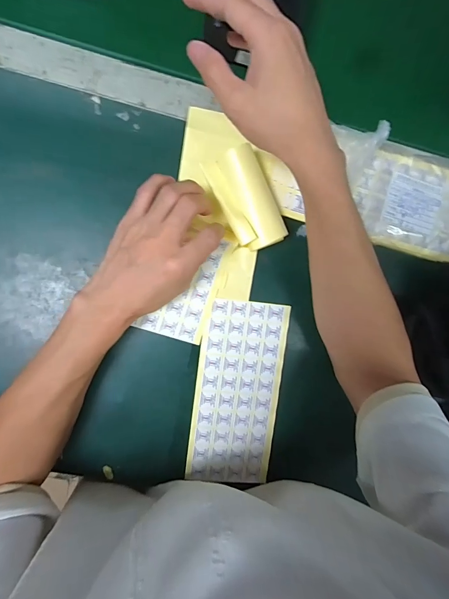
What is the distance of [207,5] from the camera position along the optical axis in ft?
0.76

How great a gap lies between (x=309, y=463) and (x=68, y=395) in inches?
10.13

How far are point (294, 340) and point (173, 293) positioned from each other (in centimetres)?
15.6

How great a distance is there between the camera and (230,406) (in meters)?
0.38

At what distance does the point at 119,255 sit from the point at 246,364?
18.2cm

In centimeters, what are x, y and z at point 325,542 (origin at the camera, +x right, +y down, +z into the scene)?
(7.2, 17.3, 23.7)

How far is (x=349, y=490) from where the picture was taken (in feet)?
1.09

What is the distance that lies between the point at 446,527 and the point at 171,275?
0.26 m

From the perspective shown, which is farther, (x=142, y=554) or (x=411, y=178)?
(x=411, y=178)

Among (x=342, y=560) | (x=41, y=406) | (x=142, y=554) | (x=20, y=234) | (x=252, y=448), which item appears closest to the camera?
(x=342, y=560)

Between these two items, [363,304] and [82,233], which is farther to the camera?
[82,233]

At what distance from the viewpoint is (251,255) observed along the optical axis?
363 millimetres

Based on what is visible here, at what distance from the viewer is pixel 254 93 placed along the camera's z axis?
0.23 meters

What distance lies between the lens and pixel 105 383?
359 millimetres

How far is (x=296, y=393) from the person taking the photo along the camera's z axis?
0.37m

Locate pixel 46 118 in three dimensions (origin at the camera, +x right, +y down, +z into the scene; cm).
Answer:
(-17.7, -18.0, 33.0)

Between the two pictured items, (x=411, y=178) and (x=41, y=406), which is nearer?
(x=41, y=406)

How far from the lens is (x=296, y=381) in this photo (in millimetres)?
375

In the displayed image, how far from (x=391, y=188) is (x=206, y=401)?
0.30m

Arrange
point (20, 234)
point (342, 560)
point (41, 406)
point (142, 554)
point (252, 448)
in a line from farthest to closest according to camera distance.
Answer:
point (252, 448) → point (20, 234) → point (41, 406) → point (142, 554) → point (342, 560)

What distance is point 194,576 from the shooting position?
0.22 m

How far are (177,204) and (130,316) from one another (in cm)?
10.8

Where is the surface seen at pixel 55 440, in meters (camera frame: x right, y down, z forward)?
(-0.158, 0.131, 0.309)
